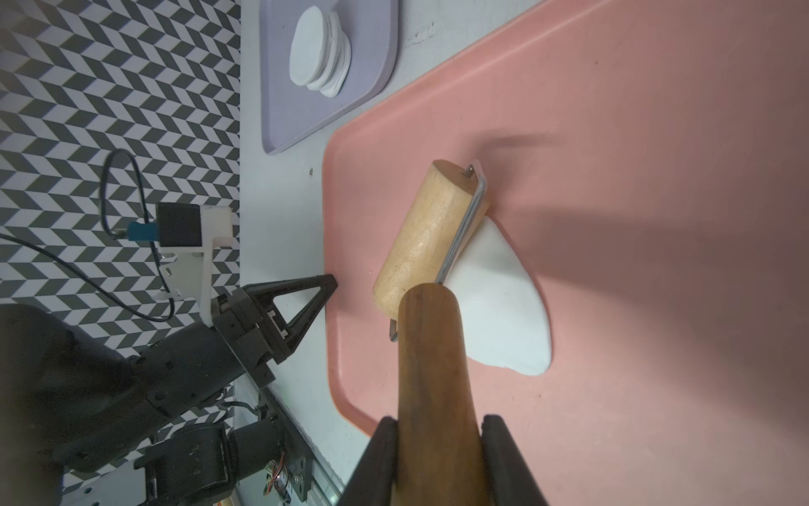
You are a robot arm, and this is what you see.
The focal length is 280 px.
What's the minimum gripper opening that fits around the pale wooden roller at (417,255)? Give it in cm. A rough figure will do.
3 centimetres
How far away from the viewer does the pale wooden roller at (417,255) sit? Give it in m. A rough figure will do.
0.17 metres
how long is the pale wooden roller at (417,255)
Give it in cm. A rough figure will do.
10 centimetres
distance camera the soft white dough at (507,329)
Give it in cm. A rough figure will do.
17 centimetres
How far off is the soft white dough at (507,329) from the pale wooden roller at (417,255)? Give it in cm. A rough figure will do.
7 centimetres
